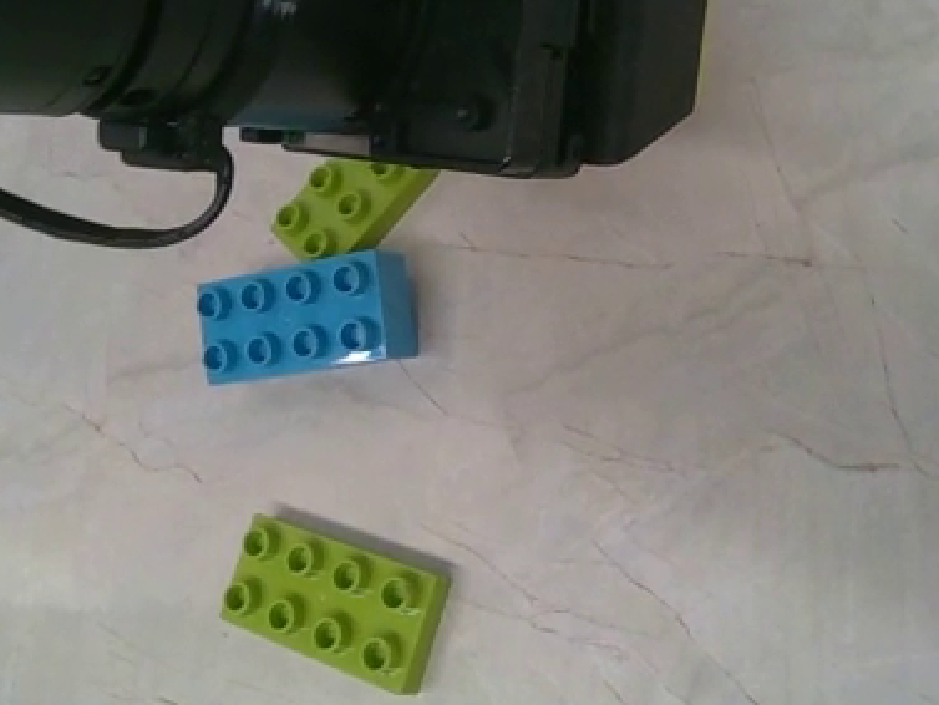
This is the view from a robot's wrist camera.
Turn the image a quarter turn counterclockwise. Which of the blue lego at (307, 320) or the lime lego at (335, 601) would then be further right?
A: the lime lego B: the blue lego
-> A
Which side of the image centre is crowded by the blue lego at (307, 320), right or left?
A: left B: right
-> A
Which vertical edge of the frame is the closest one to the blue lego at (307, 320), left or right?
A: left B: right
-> A
